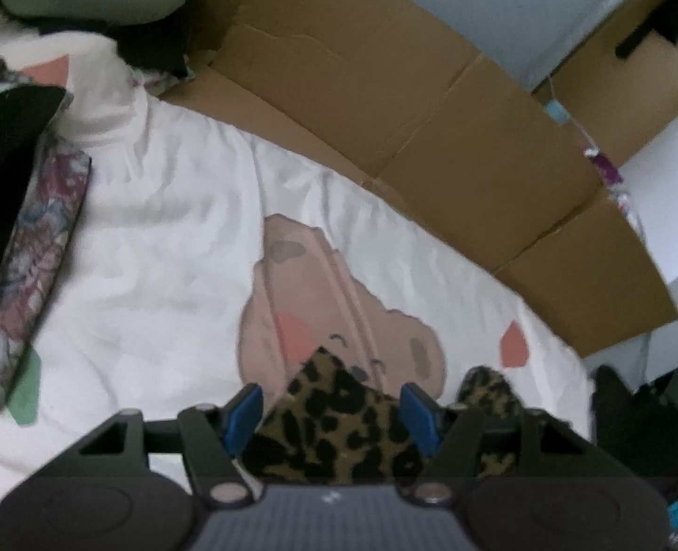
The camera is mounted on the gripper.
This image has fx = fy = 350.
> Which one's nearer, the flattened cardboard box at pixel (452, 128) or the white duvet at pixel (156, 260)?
Between the flattened cardboard box at pixel (452, 128) and the white duvet at pixel (156, 260), the one closer to the camera is the white duvet.
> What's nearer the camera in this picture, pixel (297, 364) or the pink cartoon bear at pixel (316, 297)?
Between pixel (297, 364) and the pink cartoon bear at pixel (316, 297), the one that comes first in depth is pixel (297, 364).
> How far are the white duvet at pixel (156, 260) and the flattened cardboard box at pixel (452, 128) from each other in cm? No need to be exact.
The straight-line distance between the white duvet at pixel (156, 260) and the flattened cardboard box at pixel (452, 128) is 33 cm.
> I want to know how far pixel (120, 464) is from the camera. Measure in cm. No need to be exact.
The image puts pixel (120, 464) at a depth of 6 cm.
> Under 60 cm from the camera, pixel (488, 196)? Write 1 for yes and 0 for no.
1
